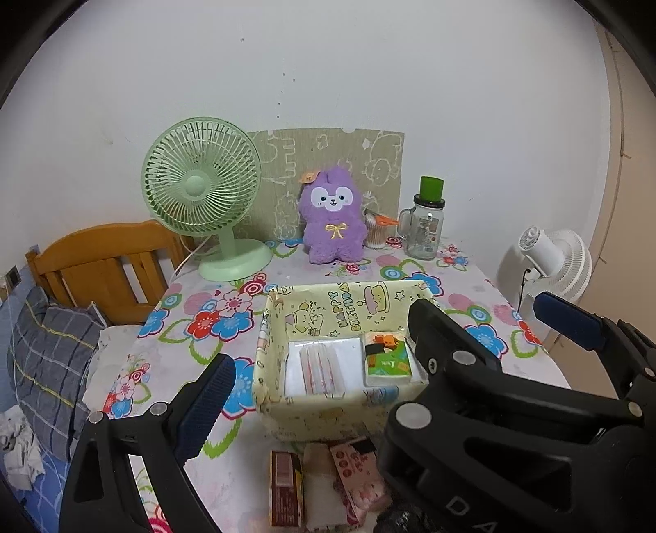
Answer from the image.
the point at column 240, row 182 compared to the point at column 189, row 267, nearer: the point at column 240, row 182
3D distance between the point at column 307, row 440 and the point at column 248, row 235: 21.3 inches
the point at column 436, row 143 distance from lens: 21.0 inches
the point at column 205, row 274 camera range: 19.5 inches
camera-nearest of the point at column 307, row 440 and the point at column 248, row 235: the point at column 307, row 440
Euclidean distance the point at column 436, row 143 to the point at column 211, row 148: 20.8 inches
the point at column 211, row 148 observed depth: 12.5 inches
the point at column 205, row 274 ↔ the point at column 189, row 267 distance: 3.2 inches
